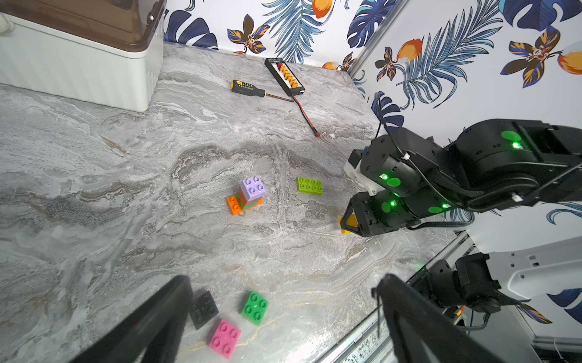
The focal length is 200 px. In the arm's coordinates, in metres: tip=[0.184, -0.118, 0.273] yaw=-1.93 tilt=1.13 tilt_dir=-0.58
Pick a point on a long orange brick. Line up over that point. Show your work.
Long orange brick: pixel (233, 205)
Going straight down, the gripper lands at: (212, 310)
Offset right in the picture: about 0.010 m
Offset up in the picture: about 0.156 m
Picture right, in the arm's axes = (cos(yaw), sin(yaw)) = (cos(-1.93), sin(-1.93)) = (-0.352, -0.936)
Picture up, in the arm's axes = (-sin(yaw), cos(yaw)) = (0.936, -0.352)
Move = offset right * picture right + offset up * picture up = 0.010 * (-0.352, -0.936) + 0.156 * (0.936, -0.352) = (0.142, -0.064) m
Target = tip + move = (0.184, -0.118) + (0.142, -0.064) = (0.326, -0.182) m
Length of the move = sqrt(0.142^2 + (-0.064)^2) = 0.156 m
Already lined up (within 0.02 m)? 0.156 >= 0.02, so no
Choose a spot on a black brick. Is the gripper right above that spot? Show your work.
Black brick: pixel (204, 309)
Going straight down, the gripper lands at: (212, 310)
Offset right in the picture: about -0.010 m
Offset up in the picture: about 0.002 m
Picture right, in the arm's axes = (cos(yaw), sin(yaw)) = (cos(-1.93), sin(-1.93)) = (-0.352, -0.936)
Picture up, in the arm's axes = (-sin(yaw), cos(yaw)) = (0.936, -0.352)
Move = offset right * picture right + offset up * picture up = -0.010 * (-0.352, -0.936) + 0.002 * (0.936, -0.352) = (0.005, 0.009) m
Target = tip + move = (0.184, -0.118) + (0.005, 0.009) = (0.189, -0.109) m
Length of the move = sqrt(0.005^2 + 0.009^2) = 0.010 m
Lined up (within 0.02 m)? 0.010 < 0.02, so yes
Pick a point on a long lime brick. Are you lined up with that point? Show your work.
Long lime brick: pixel (309, 185)
Going straight down, the gripper lands at: (212, 310)
Offset right in the picture: about 0.174 m
Offset up in the picture: about 0.233 m
Picture right, in the arm's axes = (cos(yaw), sin(yaw)) = (cos(-1.93), sin(-1.93)) = (-0.352, -0.936)
Picture up, in the arm's axes = (-sin(yaw), cos(yaw)) = (0.936, -0.352)
Move = offset right * picture right + offset up * picture up = 0.174 * (-0.352, -0.936) + 0.233 * (0.936, -0.352) = (0.157, -0.245) m
Target = tip + move = (0.184, -0.118) + (0.157, -0.245) = (0.341, -0.363) m
Length of the move = sqrt(0.157^2 + (-0.245)^2) = 0.291 m
Lined up (within 0.02 m)? 0.291 >= 0.02, so no
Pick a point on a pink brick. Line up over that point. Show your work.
Pink brick: pixel (224, 339)
Going straight down, the gripper lands at: (212, 310)
Offset right in the picture: about 0.023 m
Offset up in the picture: about -0.030 m
Picture right, in the arm's axes = (cos(yaw), sin(yaw)) = (cos(-1.93), sin(-1.93)) = (-0.352, -0.936)
Picture up, in the arm's axes = (-sin(yaw), cos(yaw)) = (0.936, -0.352)
Move = offset right * picture right + offset up * picture up = 0.023 * (-0.352, -0.936) + (-0.030) * (0.936, -0.352) = (-0.036, -0.011) m
Target = tip + move = (0.184, -0.118) + (-0.036, -0.011) = (0.148, -0.129) m
Length of the move = sqrt((-0.036)^2 + (-0.011)^2) = 0.038 m
Already lined up (within 0.02 m)? 0.038 >= 0.02, so no
